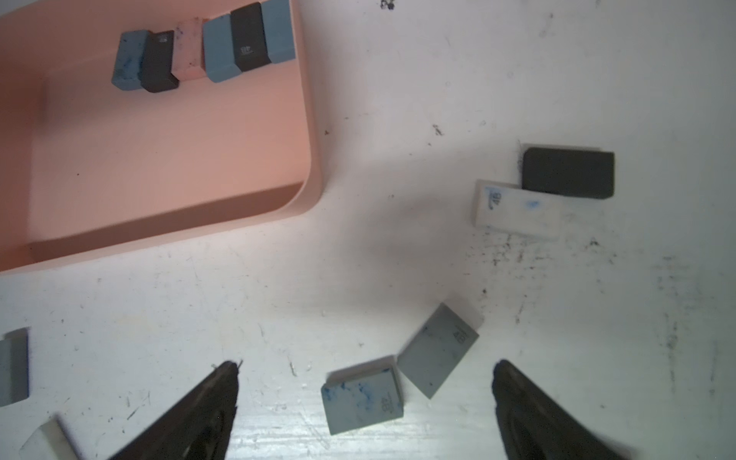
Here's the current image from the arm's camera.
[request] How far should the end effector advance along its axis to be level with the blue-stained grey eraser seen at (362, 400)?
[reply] 3.0 cm
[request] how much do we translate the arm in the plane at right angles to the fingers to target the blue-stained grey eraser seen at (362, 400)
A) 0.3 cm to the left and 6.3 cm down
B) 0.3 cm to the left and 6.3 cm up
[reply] A
